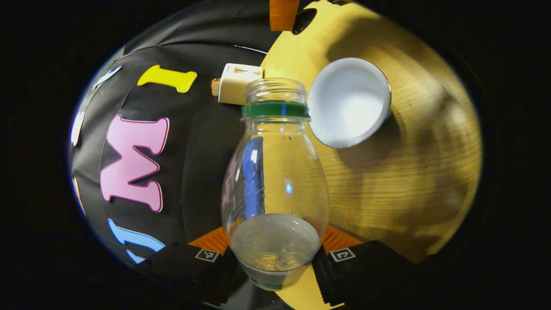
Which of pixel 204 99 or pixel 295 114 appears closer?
pixel 295 114

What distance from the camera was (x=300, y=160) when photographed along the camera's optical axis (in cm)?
7.2

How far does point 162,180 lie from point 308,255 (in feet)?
1.569

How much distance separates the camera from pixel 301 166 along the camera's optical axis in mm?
71

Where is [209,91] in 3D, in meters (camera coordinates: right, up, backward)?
(-0.282, 0.324, -0.482)

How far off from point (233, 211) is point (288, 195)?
0.107ft

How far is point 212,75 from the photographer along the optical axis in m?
0.453

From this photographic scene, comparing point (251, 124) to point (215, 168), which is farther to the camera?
point (215, 168)

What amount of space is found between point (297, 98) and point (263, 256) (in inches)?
4.36

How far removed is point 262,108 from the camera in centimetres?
7.0

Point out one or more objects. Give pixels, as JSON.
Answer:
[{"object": "open white teacup", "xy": [348, 101]}, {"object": "clear water bottle", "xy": [275, 172]}]

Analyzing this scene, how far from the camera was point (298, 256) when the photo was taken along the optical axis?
0.062m

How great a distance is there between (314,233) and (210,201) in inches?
17.02

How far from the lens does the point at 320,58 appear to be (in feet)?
0.579

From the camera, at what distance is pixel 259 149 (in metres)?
0.070

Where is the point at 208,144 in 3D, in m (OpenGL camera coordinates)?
(-0.244, 0.055, -0.464)

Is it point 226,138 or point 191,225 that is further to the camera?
point 226,138

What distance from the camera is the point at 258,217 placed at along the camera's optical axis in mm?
67
